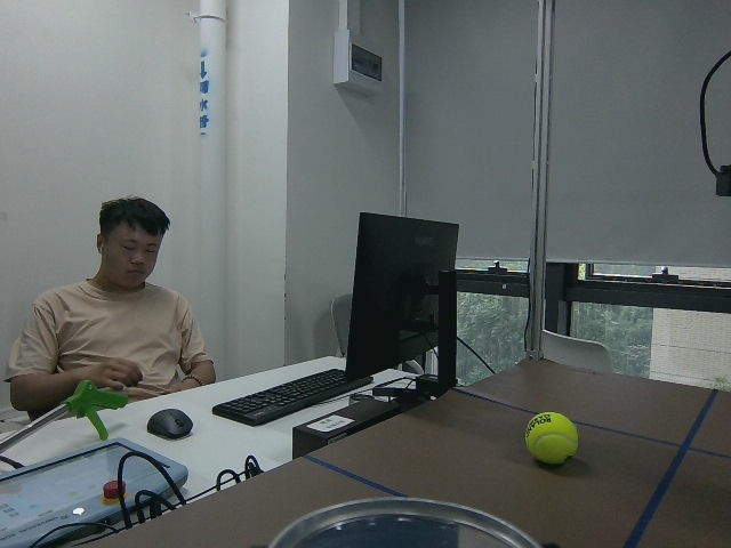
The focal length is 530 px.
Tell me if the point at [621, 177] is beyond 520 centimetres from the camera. no
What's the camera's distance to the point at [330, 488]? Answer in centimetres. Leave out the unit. 63.7
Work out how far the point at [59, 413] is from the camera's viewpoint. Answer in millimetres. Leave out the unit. 934
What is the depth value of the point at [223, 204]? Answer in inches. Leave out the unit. 95.3
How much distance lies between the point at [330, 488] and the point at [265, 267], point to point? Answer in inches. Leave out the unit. 69.6
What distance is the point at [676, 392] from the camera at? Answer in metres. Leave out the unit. 1.067
